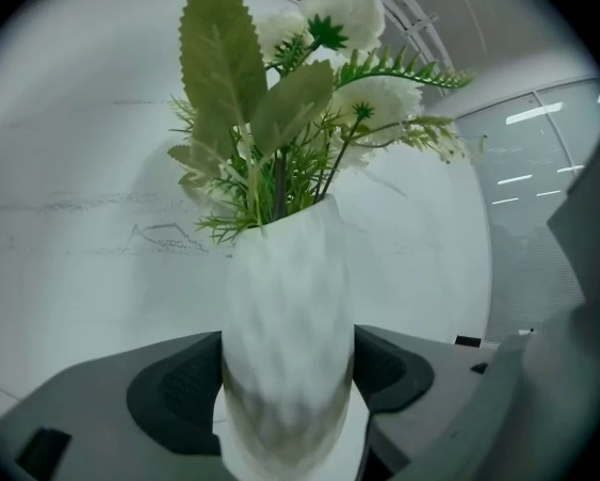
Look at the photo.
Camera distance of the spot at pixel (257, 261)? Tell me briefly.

Around 66 mm.

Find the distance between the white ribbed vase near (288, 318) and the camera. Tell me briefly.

Somewhere near 60 mm.

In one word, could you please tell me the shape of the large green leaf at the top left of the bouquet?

Oval

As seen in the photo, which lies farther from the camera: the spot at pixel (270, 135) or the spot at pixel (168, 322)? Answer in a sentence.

The spot at pixel (168, 322) is further.

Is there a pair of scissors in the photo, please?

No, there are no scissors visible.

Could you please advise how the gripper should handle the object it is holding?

Hold it upright with a gentle but steady grip so that it doesn't crack or tip.

